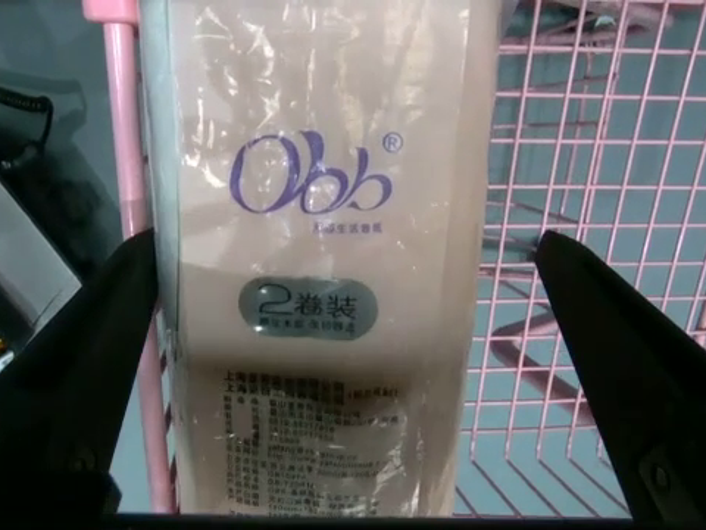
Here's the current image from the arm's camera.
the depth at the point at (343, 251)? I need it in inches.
Depth: 4 inches.
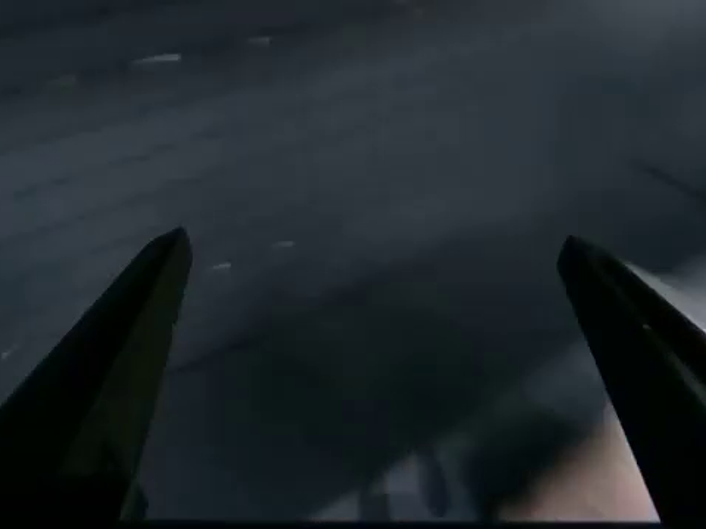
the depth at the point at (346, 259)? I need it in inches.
Depth: 17 inches.
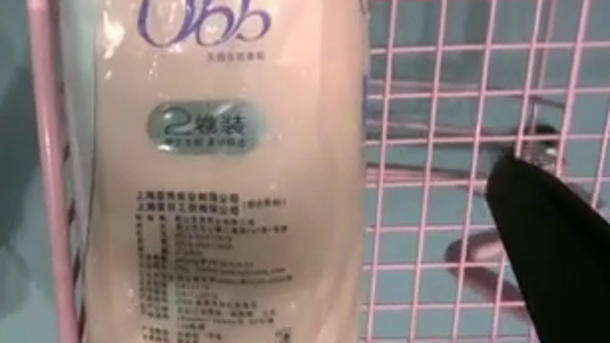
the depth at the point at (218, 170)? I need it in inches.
Depth: 6 inches.
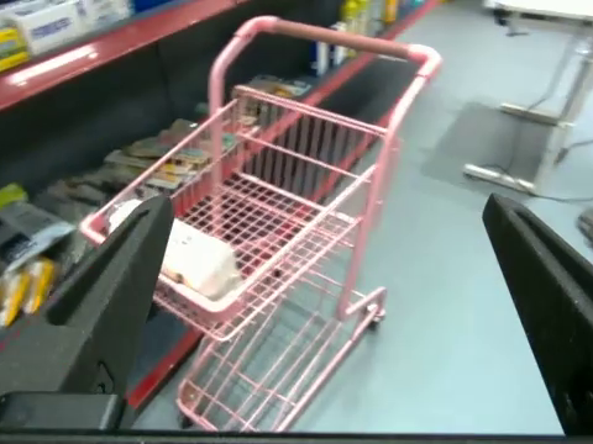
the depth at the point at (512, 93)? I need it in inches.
Depth: 87 inches.
